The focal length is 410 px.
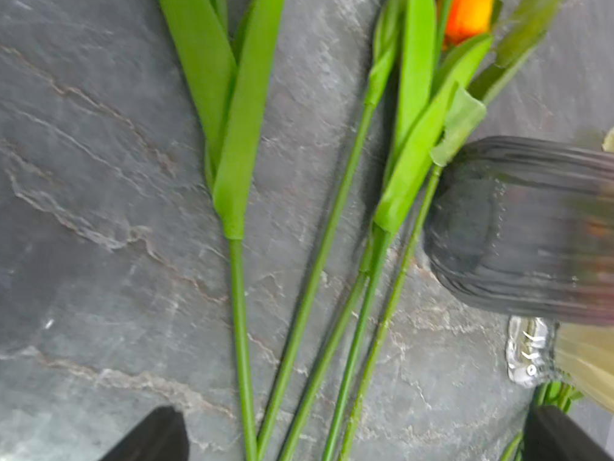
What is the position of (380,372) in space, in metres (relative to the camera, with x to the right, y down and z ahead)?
(0.044, 0.076, 0.242)

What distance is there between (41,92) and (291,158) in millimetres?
90

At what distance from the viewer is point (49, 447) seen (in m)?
0.14

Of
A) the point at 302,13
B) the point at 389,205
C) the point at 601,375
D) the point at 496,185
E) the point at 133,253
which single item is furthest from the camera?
the point at 601,375

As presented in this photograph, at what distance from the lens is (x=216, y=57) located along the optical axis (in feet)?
0.45

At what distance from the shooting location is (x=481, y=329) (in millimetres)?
316

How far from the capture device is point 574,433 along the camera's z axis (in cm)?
8.0

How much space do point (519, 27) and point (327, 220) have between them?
13.8 cm

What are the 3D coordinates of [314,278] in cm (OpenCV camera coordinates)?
(0.5, 2.0, 19.1)

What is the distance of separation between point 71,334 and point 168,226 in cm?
4.2

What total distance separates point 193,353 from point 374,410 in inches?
4.93

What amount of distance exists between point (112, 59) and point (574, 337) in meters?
0.36

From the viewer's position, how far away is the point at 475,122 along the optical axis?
20.6 centimetres

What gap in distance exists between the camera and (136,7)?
135 mm

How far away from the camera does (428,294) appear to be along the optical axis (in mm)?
263

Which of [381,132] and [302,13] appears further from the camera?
[381,132]

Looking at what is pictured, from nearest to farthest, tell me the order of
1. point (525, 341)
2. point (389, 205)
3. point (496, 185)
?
point (389, 205) → point (496, 185) → point (525, 341)

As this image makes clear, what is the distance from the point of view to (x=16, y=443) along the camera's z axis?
0.446ft

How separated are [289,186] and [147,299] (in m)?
0.07

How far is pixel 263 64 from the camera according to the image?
150mm

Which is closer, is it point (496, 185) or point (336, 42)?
point (336, 42)

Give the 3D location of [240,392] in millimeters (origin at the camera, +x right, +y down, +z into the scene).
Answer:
(-26, 60, 174)

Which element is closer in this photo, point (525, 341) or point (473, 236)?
point (473, 236)
